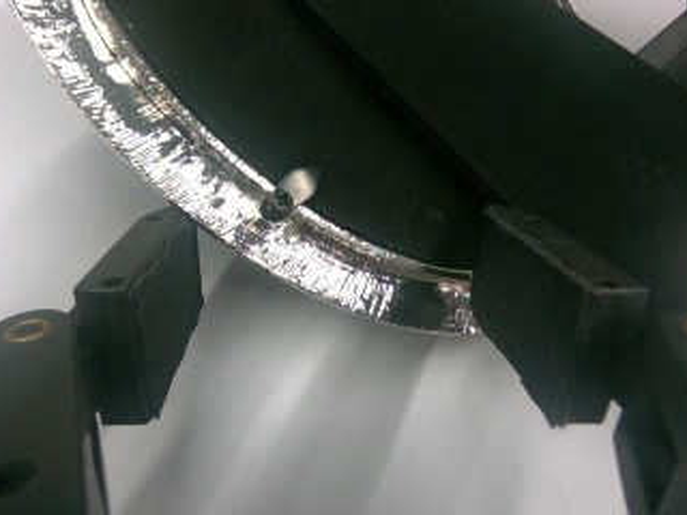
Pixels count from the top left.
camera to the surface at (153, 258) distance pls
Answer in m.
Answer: 0.077 m.
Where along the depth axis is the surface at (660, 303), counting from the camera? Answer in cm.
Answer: 11.3 cm.
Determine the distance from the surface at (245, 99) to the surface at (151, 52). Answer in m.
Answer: 0.022 m.
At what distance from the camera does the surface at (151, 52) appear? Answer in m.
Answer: 0.096 m.
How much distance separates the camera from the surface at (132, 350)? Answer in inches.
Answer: 2.8 in.
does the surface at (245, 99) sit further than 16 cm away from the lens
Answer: No.
